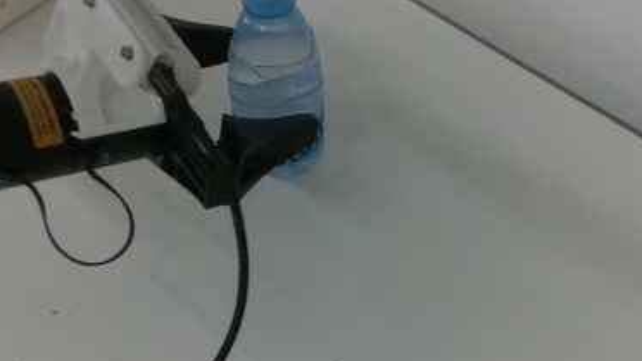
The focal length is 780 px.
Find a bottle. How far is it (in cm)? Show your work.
Position in the image: (276, 82)
Edges: (229, 75), (320, 65)
Size in the image = √((320 − 229)² + (75 − 65)²) = 92 px
Real size ≈ 5.8 cm
Depth = focal length × real size / size in the image = 780 × 5.8 / 92 = 49.2 cm
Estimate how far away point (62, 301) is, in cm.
51.7
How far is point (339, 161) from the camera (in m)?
0.587
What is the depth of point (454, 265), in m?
0.549
